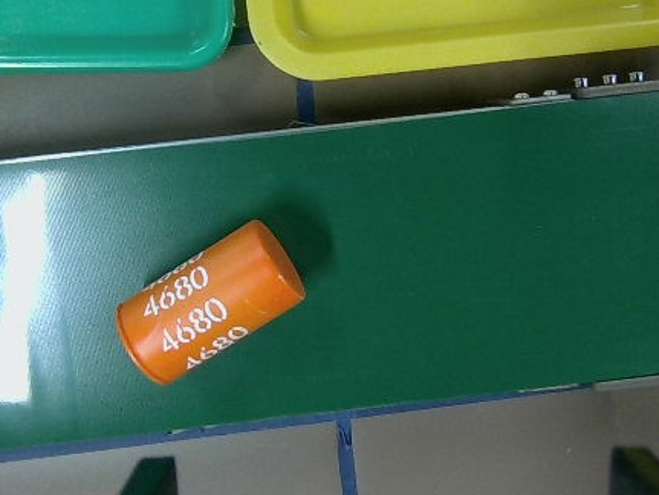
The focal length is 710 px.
Q1. distance from camera to the point at (110, 5), in centimetres? Number only.
A1. 39.7

Q2. How far is the point at (419, 478) from me, looking through this camera, in centimetres? Number only.
A2. 47.2

Q3. depth of the point at (118, 446)
Measure in centimetres. Number only.
A3. 45.9

Q4. distance from the point at (511, 326) to the point at (419, 478), in centimetres? Number only.
A4. 15.0

Q5. Please report the distance between the lens and the point at (511, 326). Measure in centimetres. Number only.
A5. 37.7

Q6. how far away is the point at (597, 353) from the camera in this shot
Measure in centimetres. Number only.
A6. 38.1

Q7. What's the camera depth reading for the point at (383, 213), in centimetres? Number only.
A7. 36.3

